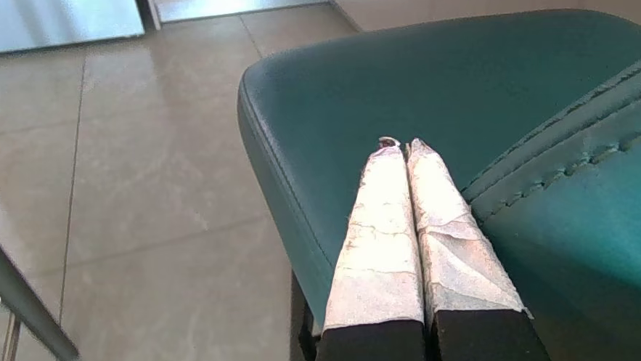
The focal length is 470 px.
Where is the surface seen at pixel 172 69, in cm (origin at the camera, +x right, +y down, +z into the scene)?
(-51.4, -39.1, 171.1)

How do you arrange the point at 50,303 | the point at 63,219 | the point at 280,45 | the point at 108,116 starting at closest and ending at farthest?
1. the point at 50,303
2. the point at 63,219
3. the point at 108,116
4. the point at 280,45

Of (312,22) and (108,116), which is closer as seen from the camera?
(108,116)

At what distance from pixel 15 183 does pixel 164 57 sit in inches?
28.07

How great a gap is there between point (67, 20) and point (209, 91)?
0.636m

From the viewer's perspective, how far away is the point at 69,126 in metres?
1.463

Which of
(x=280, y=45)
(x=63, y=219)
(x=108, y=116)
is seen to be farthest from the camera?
(x=280, y=45)

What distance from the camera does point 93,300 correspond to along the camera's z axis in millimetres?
980

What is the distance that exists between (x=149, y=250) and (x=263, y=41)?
41.96 inches

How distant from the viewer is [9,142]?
55.73 inches

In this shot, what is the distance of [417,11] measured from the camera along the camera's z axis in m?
1.251

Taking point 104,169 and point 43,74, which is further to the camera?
point 43,74

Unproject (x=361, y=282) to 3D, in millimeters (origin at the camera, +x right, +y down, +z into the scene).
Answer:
(8, 19, 88)

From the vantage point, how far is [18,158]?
135.5cm

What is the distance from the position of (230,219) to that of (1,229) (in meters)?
0.526

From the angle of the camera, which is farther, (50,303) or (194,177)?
(194,177)

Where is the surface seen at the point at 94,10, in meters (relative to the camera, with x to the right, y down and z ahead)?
(-0.807, -0.613, 1.776)

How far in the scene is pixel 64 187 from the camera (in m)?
1.252

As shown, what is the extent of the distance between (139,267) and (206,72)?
0.859 m

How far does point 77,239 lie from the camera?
1113 mm

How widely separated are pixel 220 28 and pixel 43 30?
2.010 feet

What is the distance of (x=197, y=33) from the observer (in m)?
1.935

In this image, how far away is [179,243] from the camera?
1.086 meters
